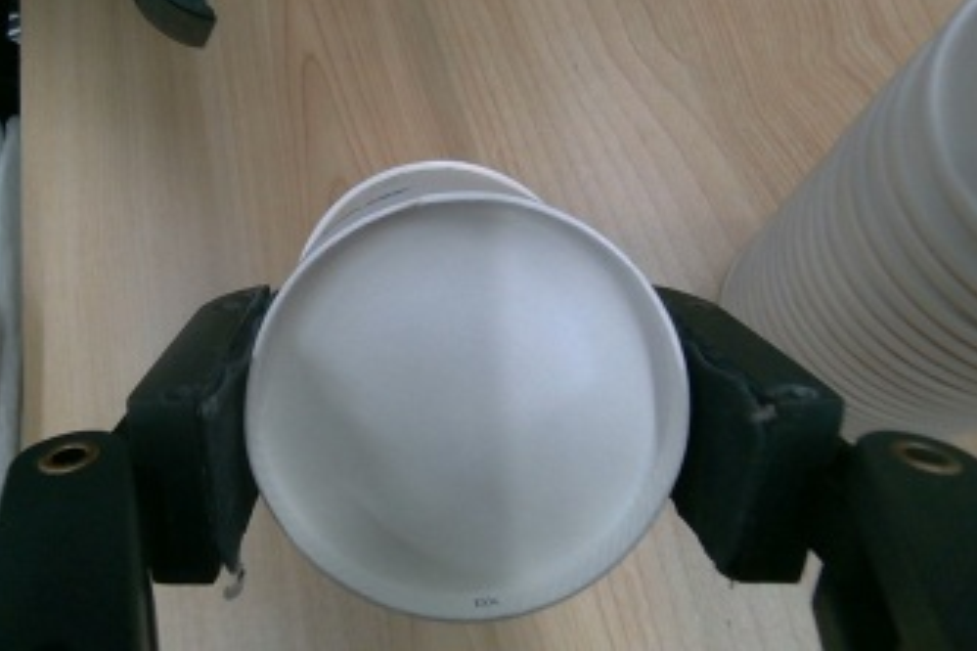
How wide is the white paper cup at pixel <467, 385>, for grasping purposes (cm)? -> approximately 5.0 centimeters
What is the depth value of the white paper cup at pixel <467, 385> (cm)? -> approximately 7.5 centimeters
